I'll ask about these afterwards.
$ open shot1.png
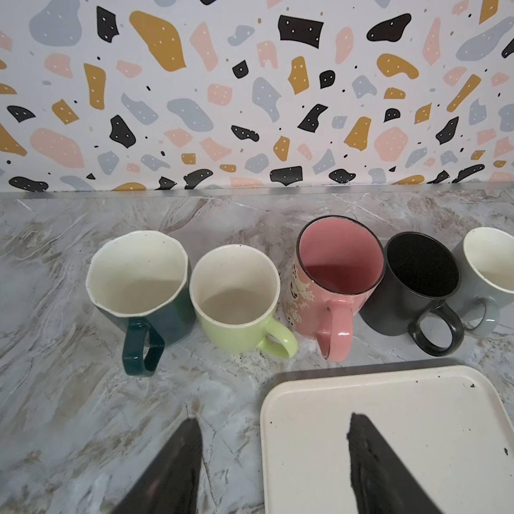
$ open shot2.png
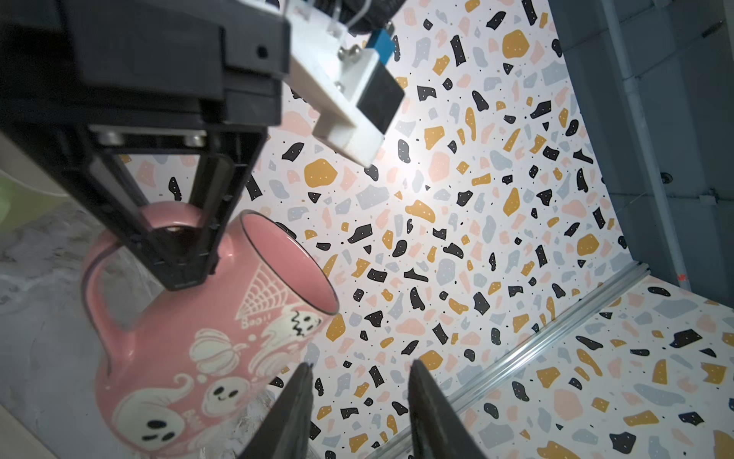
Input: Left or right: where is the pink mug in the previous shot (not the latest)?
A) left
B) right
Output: B) right
